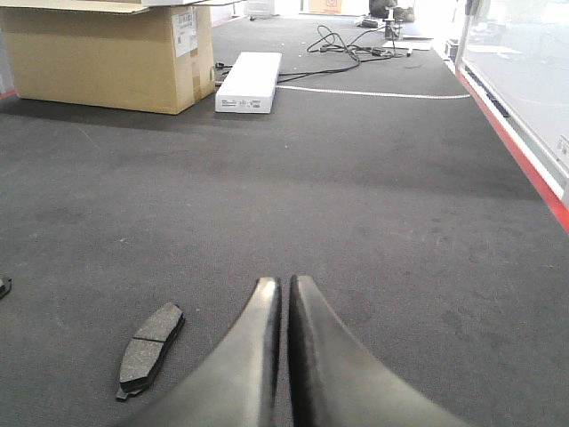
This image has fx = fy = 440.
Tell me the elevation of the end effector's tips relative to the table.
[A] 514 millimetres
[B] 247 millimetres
B
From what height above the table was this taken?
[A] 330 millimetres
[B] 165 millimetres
A
